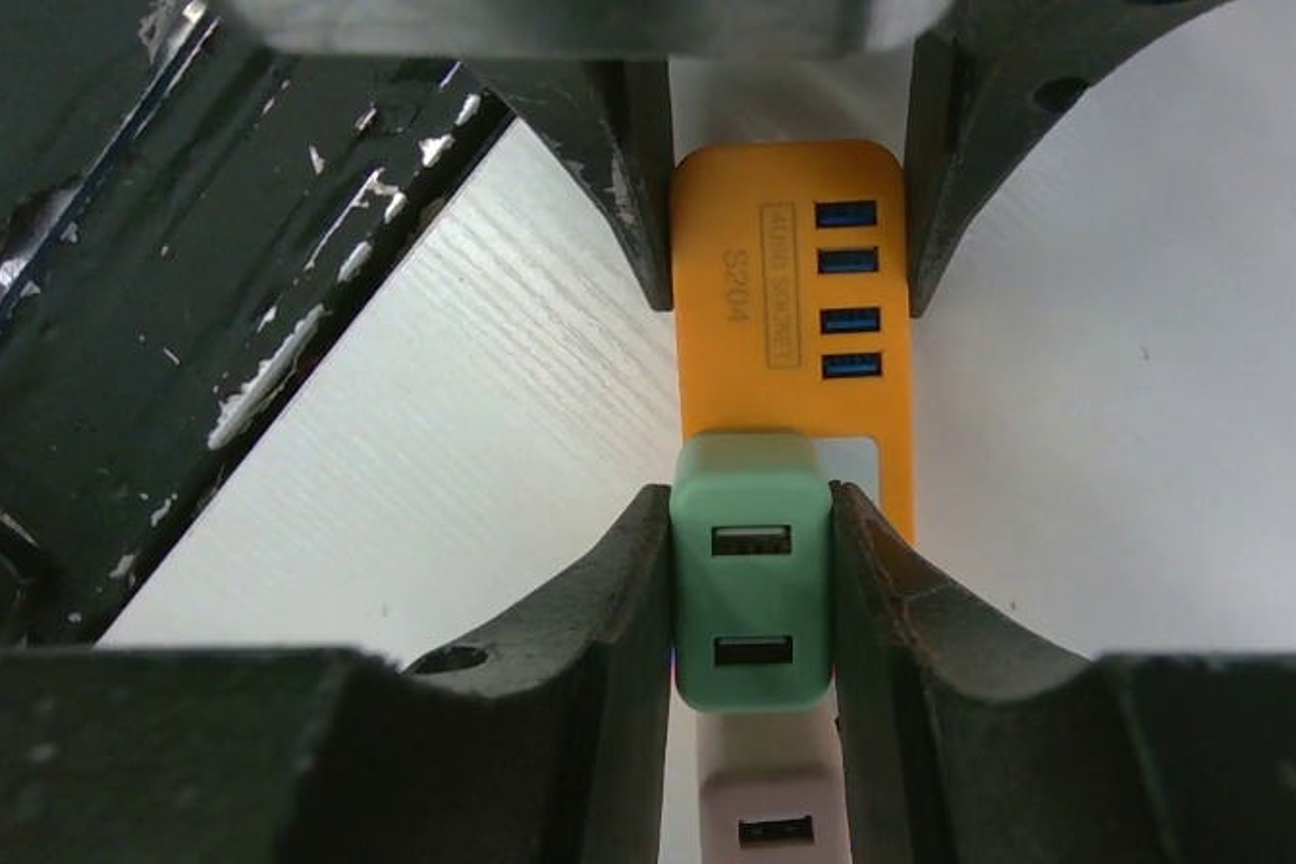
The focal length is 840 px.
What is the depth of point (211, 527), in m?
0.214
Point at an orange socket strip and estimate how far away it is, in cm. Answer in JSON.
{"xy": [791, 245], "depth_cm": 16.9}
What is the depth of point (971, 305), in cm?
20.2
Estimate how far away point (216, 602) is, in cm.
21.7
